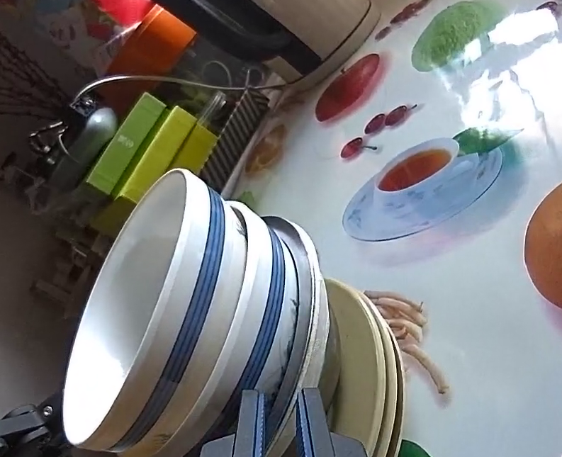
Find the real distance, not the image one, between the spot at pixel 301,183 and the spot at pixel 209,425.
Around 252 millimetres.
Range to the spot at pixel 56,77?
About 823 millimetres.
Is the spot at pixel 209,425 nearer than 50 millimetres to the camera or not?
no
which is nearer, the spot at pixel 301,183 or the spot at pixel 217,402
The closer one is the spot at pixel 217,402.
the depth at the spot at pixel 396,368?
That's 150 millimetres.
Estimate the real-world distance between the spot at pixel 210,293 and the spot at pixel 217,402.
They're about 33 millimetres apart.
